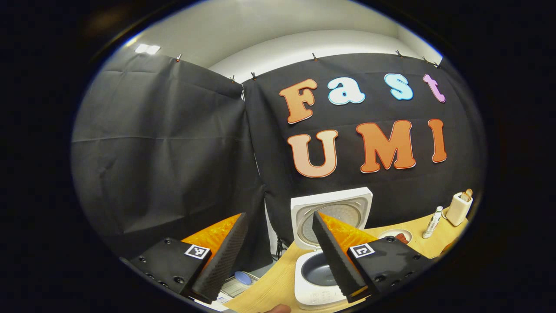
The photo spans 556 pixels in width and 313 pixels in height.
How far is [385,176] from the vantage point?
0.59 m

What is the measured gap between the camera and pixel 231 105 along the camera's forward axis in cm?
91.9

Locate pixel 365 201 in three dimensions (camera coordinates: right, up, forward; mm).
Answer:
(241, -140, 306)

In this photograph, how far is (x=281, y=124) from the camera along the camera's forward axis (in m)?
0.95

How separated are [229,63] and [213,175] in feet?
4.85

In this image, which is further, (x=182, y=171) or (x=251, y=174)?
(x=251, y=174)

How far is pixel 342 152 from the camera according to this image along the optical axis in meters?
0.73

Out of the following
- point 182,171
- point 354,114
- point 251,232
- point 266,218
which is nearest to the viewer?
point 182,171

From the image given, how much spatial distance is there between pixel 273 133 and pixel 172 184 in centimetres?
76.6

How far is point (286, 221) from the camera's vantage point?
1004 millimetres

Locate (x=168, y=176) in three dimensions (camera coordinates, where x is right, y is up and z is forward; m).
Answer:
(-0.438, -0.092, 0.430)

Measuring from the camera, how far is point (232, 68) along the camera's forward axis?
1168mm

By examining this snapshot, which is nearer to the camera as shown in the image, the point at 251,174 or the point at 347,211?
the point at 347,211

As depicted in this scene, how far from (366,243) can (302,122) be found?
85.9 cm

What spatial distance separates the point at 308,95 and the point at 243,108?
0.54 metres

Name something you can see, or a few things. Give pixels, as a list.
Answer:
- rice cooker [319,271]

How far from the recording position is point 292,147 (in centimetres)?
91.0

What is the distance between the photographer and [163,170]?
0.41 meters
